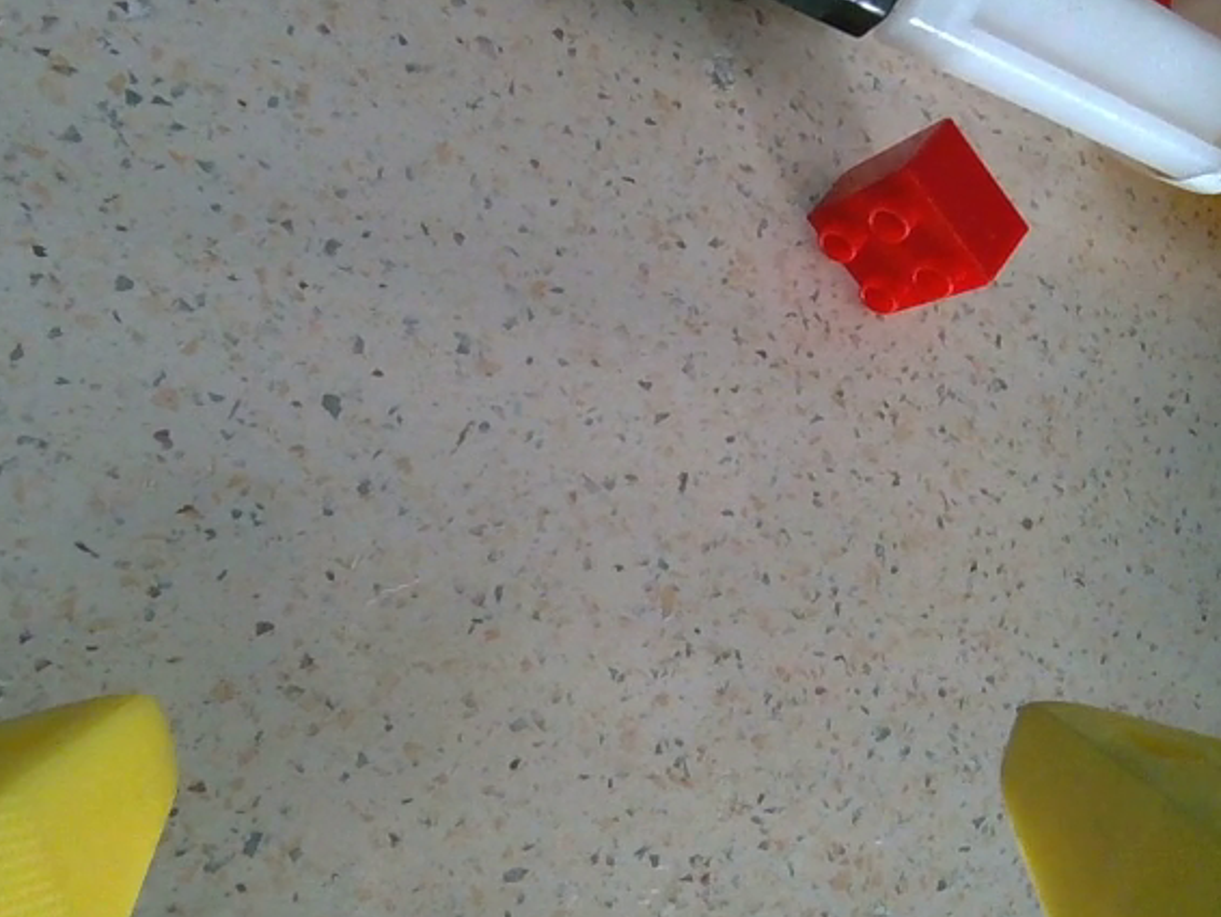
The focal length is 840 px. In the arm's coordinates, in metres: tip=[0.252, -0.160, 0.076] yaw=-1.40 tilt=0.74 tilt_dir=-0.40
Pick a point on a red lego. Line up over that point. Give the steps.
Red lego: pixel (922, 221)
Going straight down, the gripper lands at: (428, 665)
Error right in the picture ≈ 0.094 m
Error up in the picture ≈ 0.089 m
Picture right, in the arm's axes = (cos(yaw), sin(yaw)) = (cos(-1.40), sin(-1.40)) = (0.170, -0.985)
Picture up, in the arm's axes = (-sin(yaw), cos(yaw)) = (0.985, 0.170)
Move = error right × picture right + error up × picture up = 0.094 × (0.170, -0.985) + 0.089 × (0.985, 0.170) = (0.104, -0.077) m
New position = tip + move = (0.252, -0.160) + (0.104, -0.077) = (0.356, -0.237) m
Length of the move = √(0.104² + (-0.077)²) = 0.129 m
Lined up to begin with (within 0.02 m)? 0.129 ≥ 0.02, so no
